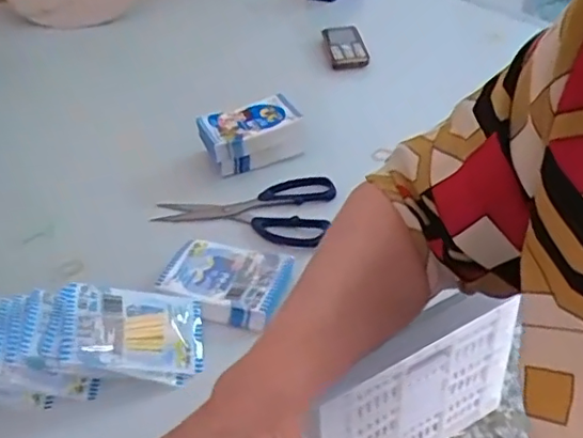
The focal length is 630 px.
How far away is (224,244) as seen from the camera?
58.8 centimetres

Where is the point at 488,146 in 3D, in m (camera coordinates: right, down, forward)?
(0.097, -0.035, 0.310)

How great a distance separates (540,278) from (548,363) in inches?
1.40

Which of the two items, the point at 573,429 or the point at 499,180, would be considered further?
the point at 499,180

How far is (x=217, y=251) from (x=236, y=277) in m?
0.04

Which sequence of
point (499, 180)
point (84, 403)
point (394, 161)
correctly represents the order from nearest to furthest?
1. point (499, 180)
2. point (394, 161)
3. point (84, 403)

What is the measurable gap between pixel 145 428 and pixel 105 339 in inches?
2.94

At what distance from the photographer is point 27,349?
0.45 meters

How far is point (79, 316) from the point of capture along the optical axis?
467 mm

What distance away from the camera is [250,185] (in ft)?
2.44

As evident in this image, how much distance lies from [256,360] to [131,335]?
0.802 ft

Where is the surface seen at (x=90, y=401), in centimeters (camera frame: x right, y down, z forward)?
(-14.8, 13.4, 46.6)

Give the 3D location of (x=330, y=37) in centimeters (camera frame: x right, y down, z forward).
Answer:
(6.3, -29.4, 102.2)

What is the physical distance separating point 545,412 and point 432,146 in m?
0.16

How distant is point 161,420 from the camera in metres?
0.48

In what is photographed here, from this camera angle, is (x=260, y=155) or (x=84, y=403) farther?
(x=260, y=155)

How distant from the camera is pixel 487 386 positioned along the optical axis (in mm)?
1171

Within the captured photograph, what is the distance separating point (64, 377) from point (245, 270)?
169 millimetres

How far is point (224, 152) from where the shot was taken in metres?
0.69

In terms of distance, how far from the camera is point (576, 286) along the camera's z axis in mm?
251

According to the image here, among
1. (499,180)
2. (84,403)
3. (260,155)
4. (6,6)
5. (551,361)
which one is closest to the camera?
(551,361)

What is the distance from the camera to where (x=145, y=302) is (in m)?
0.50

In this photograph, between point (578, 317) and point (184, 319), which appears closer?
point (578, 317)
